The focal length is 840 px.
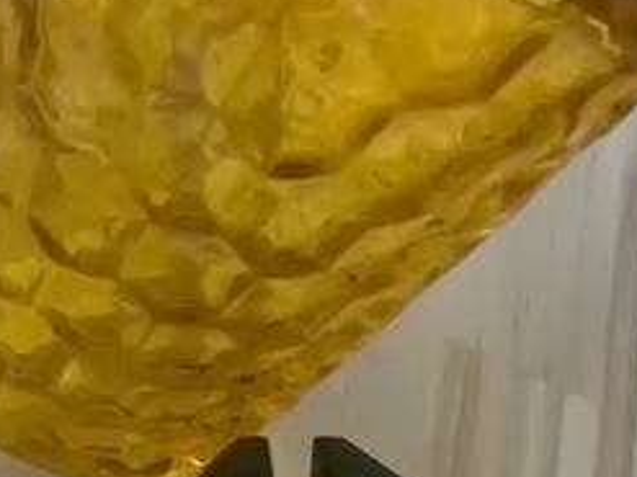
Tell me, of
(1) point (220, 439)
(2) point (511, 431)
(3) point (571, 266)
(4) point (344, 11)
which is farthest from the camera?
(3) point (571, 266)

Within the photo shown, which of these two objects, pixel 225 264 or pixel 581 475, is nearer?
pixel 225 264

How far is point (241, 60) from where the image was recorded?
6.2cm

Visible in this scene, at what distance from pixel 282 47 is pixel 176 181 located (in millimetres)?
15

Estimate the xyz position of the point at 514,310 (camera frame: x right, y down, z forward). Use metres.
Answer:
(0.041, 0.016, 0.183)

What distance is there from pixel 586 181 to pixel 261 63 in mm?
160

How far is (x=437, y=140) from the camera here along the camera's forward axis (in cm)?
6.5

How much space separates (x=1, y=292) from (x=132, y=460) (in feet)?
0.13

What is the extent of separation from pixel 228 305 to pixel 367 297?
0.01 meters

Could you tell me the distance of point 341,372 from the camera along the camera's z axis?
15.7cm

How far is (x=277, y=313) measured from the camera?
0.08 m

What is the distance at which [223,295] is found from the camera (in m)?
0.08

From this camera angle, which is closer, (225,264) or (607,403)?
(225,264)

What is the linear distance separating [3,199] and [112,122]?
0.056ft

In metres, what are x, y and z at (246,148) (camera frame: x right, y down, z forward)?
(-0.006, -0.007, 0.066)

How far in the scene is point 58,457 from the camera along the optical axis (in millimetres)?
113

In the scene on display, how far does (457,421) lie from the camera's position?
0.17 meters

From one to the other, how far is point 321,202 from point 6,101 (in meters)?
0.03

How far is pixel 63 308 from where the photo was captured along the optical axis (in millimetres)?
82

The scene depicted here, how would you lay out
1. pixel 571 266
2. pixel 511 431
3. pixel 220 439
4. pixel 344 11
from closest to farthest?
pixel 344 11, pixel 220 439, pixel 511 431, pixel 571 266

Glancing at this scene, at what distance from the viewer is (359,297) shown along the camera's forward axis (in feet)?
0.27

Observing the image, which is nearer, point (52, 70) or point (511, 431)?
point (52, 70)

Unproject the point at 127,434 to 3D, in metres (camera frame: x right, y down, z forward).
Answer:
(-0.025, 0.025, 0.104)
